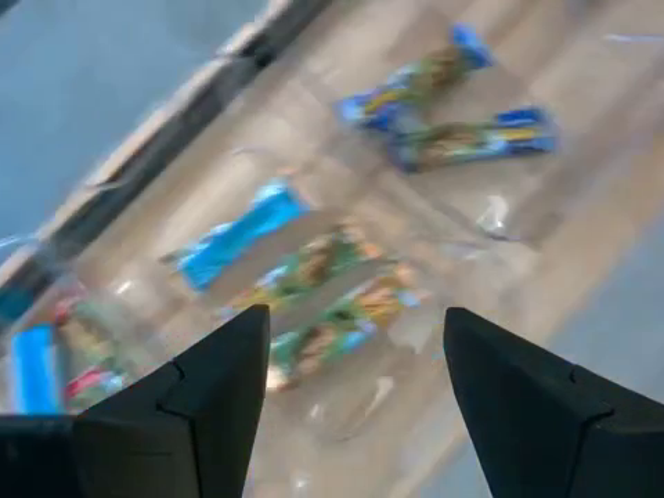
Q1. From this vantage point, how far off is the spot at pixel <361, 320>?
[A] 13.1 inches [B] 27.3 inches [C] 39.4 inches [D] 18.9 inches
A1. A

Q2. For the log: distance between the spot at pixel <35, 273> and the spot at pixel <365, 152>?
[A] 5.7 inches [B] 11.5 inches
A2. B

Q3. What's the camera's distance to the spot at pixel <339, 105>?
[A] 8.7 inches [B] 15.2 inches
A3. B

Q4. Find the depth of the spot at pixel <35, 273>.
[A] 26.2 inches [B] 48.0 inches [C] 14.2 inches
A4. C

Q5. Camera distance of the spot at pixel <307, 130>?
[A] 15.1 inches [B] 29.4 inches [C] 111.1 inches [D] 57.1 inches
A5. A

